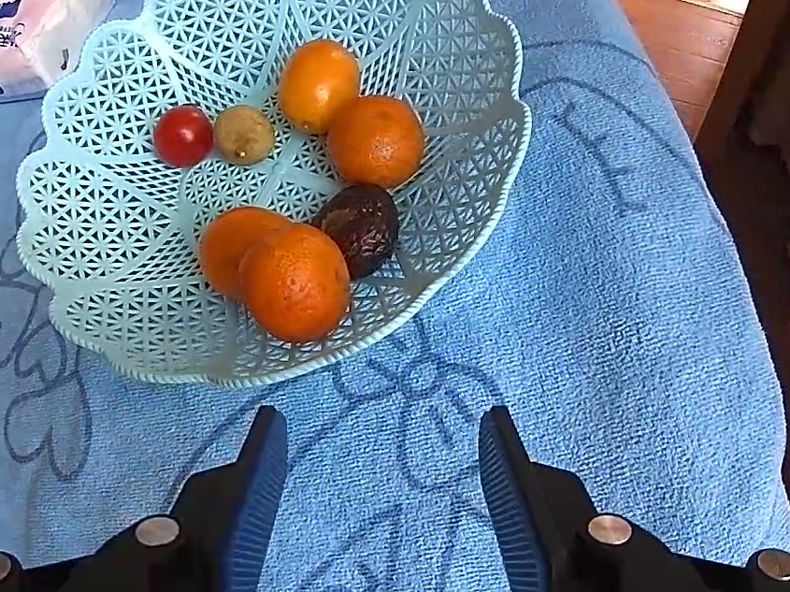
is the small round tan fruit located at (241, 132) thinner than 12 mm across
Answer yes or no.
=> No
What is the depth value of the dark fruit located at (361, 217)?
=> About 205 mm
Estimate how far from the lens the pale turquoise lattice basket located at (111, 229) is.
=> About 240 mm
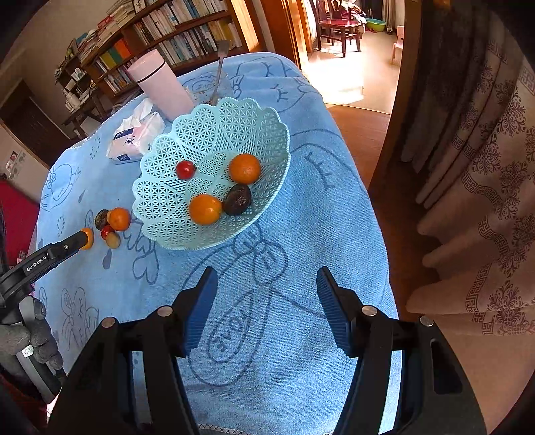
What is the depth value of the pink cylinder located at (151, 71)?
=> About 237 mm
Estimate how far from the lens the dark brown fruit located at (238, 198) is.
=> About 220 mm
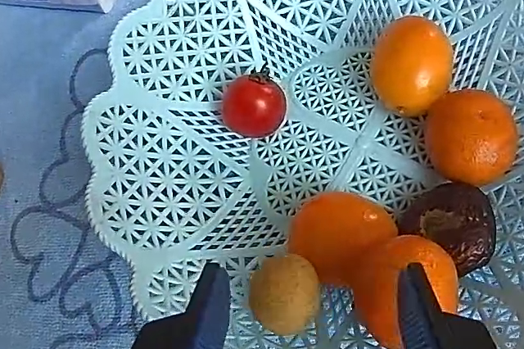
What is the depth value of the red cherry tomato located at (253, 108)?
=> About 216 mm
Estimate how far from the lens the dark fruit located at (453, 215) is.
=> About 181 mm
